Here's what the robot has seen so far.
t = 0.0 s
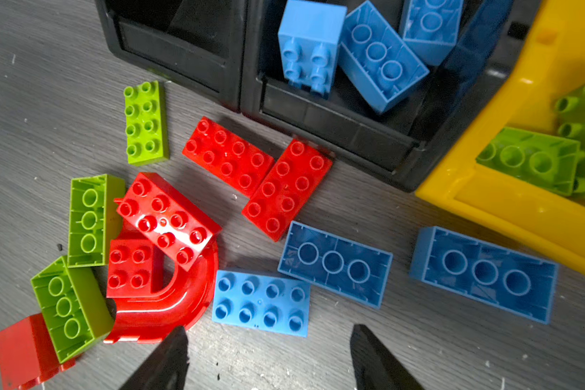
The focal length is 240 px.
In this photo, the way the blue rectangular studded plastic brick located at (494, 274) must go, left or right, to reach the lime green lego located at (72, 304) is left.
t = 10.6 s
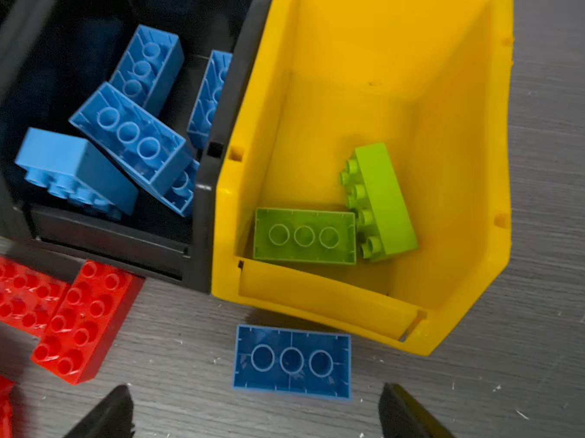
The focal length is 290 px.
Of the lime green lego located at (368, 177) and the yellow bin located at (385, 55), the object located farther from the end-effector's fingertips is the yellow bin.
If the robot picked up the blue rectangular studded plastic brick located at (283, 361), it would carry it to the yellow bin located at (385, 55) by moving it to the right in the frame.
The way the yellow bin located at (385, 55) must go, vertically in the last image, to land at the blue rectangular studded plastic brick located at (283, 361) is down.
